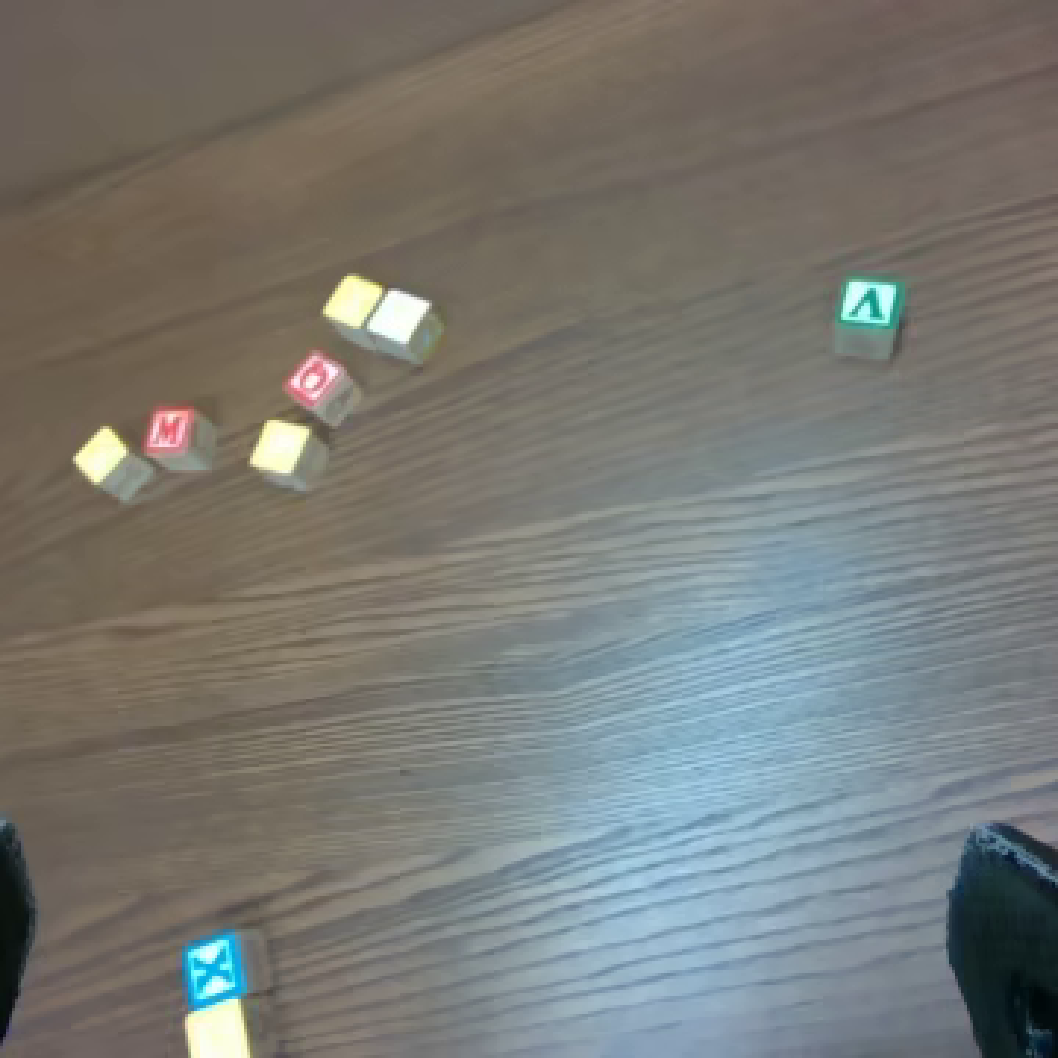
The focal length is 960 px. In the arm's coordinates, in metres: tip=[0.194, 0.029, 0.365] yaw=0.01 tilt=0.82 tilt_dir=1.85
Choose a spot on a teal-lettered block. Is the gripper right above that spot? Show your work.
Teal-lettered block: pixel (868, 318)
Where the gripper would land: (717, 876)
Gap right in the image ~ 0.096 m
Gap up in the image ~ 0.261 m
Image right, in the arm's axes = (cos(yaw), sin(yaw)) = (cos(0.01), sin(0.01)) = (1.000, 0.010)
Image up, in the arm's axes = (-sin(yaw), cos(yaw)) = (-0.010, 1.000)
Move = gap right * image right + gap up * image up = 0.096 * (1.000, 0.010) + 0.261 * (-0.010, 1.000) = (0.093, 0.262) m
New position = tip + move = (0.194, 0.029) + (0.093, 0.262) = (0.287, 0.291) m
Length of the move = sqrt(0.093**2 + 0.262**2) = 0.278 m
Lined up (within 0.02 m)? 0.278 >= 0.02, so no
